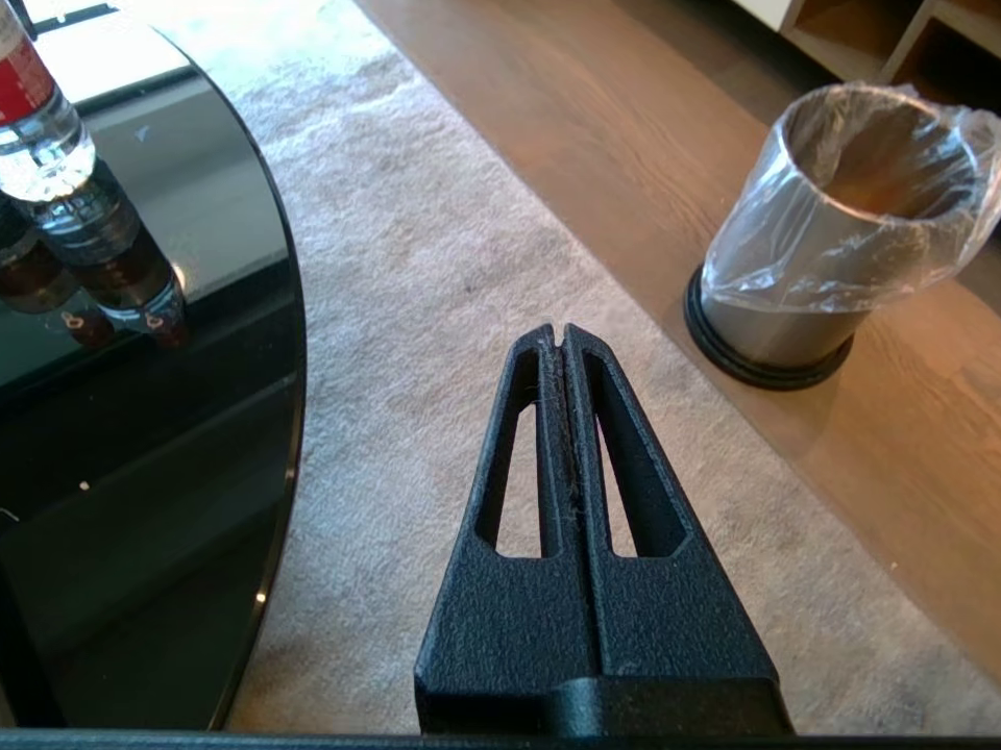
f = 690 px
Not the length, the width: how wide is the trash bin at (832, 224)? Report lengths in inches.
about 7.8 inches
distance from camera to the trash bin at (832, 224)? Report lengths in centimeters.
about 63.6 centimeters
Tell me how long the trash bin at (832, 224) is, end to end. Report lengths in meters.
about 0.357 meters
